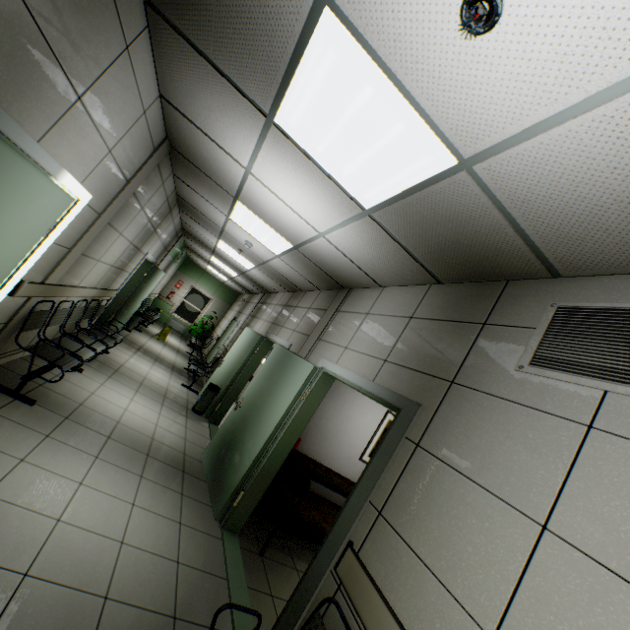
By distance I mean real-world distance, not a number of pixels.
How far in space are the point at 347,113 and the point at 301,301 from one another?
461cm

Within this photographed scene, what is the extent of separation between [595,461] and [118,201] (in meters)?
4.56

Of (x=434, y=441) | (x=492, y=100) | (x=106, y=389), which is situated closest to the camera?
(x=492, y=100)

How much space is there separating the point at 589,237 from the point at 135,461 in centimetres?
455

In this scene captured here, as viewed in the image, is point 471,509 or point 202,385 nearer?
point 471,509

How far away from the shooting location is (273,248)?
514 cm

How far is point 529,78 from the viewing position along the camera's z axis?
118 cm

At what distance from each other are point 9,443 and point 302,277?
4.18 m

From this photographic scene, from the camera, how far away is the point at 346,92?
1.70 meters

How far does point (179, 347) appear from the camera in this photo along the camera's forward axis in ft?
40.4

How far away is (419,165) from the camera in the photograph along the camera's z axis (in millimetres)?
1849

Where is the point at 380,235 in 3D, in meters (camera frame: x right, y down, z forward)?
(0.58, -0.71, 2.80)

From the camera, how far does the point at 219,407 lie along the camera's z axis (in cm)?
649

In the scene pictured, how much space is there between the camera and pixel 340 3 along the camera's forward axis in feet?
4.37

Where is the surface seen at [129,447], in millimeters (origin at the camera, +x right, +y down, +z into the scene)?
(-2262, 1614, 3840)

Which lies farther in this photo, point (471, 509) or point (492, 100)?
point (471, 509)

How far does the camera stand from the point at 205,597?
8.33 ft

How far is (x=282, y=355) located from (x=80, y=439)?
2523 millimetres

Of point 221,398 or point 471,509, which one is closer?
point 471,509

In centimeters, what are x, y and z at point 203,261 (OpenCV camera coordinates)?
(-439, -211, 1238)

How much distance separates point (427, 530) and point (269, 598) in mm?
2194

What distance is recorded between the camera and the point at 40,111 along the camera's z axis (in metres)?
1.87

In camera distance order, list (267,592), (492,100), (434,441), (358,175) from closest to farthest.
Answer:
(492,100), (434,441), (358,175), (267,592)
